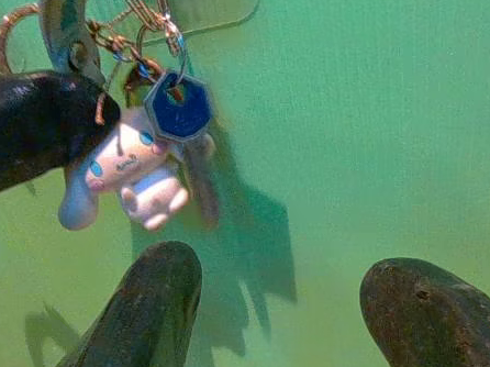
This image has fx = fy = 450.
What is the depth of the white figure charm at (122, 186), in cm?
13.5
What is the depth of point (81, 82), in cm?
11.8
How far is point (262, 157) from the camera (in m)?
0.155
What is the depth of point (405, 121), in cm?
13.2
